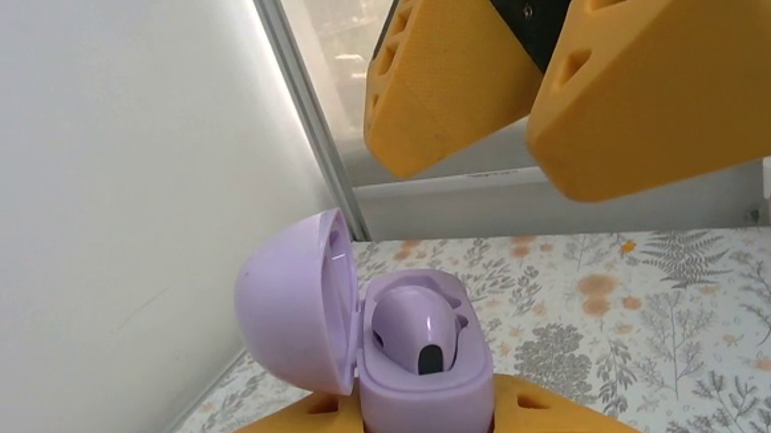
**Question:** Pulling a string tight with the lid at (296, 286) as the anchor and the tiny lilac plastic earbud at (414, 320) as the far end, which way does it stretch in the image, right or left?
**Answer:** right

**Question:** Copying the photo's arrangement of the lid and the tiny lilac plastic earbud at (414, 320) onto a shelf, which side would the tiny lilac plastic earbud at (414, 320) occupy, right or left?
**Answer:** right

